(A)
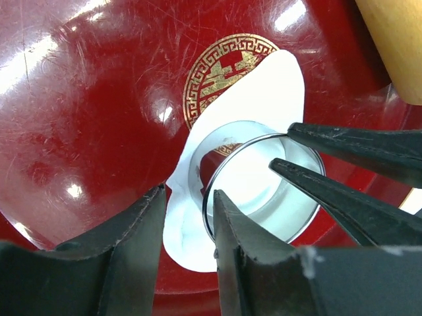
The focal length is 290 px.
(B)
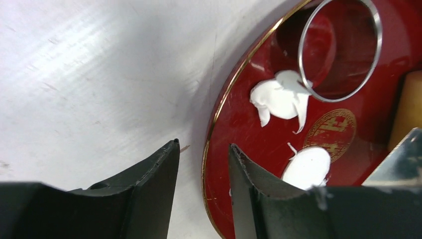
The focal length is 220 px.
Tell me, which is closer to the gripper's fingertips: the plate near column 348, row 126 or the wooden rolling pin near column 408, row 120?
the plate
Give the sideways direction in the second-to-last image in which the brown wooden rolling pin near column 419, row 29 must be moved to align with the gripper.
left
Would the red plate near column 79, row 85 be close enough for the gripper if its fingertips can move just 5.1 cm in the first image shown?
no
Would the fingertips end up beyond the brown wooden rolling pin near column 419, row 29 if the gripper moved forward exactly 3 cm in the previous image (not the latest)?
no
